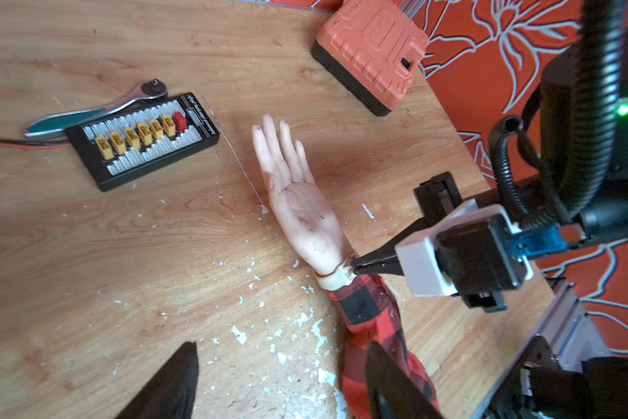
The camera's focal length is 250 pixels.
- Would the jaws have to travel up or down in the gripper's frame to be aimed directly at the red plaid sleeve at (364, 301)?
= down
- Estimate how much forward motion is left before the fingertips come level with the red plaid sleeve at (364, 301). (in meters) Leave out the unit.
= 0.13
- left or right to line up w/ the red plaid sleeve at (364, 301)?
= right
